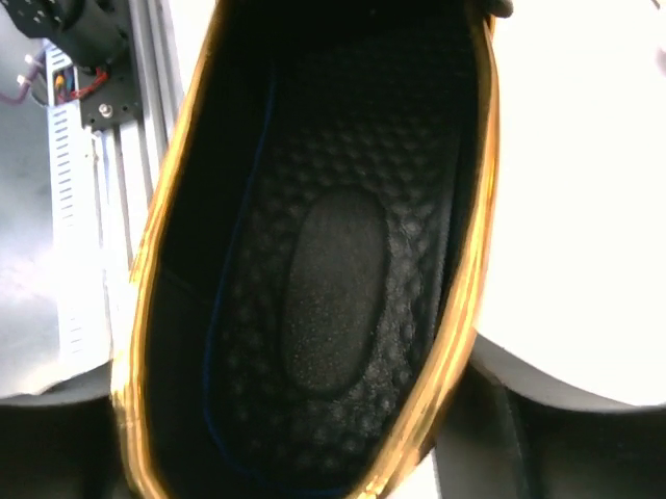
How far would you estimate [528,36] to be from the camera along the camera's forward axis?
365mm

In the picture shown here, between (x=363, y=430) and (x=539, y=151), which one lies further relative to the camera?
(x=539, y=151)

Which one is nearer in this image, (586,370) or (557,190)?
(586,370)

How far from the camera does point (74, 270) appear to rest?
407 mm

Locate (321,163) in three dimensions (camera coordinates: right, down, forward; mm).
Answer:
(-4, -33, 152)

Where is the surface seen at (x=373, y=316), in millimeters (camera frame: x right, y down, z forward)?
(13, 20, 129)

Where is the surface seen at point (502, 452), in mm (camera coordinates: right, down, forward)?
(30, 35, 71)

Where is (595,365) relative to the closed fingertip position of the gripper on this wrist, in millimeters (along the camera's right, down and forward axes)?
(197, 62, 147)

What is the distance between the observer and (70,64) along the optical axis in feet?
1.56

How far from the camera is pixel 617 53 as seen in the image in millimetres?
345

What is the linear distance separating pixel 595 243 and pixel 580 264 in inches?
0.82

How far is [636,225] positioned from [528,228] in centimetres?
7.9

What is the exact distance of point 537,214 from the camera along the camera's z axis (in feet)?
1.08

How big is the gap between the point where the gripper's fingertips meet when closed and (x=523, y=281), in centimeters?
23.0

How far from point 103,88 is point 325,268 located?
0.44 meters

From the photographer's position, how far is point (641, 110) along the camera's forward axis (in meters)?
0.33

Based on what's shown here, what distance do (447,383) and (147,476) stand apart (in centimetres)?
6.1

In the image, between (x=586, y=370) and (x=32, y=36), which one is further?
(x=32, y=36)

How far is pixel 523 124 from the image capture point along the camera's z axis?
1.141ft

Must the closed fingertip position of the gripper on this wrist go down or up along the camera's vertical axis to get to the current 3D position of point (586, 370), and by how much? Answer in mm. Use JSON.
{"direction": "down", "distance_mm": 66}

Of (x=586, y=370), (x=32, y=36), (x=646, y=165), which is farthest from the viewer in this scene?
(x=32, y=36)

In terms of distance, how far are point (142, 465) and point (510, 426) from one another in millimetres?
65

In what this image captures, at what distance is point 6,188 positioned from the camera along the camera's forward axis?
452 millimetres

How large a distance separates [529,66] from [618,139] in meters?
0.10

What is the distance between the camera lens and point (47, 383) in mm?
384

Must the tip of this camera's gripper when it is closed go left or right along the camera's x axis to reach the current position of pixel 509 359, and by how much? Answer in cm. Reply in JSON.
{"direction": "right", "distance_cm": 4.4}

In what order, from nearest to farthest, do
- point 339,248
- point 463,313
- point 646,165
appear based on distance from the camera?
1. point 463,313
2. point 339,248
3. point 646,165
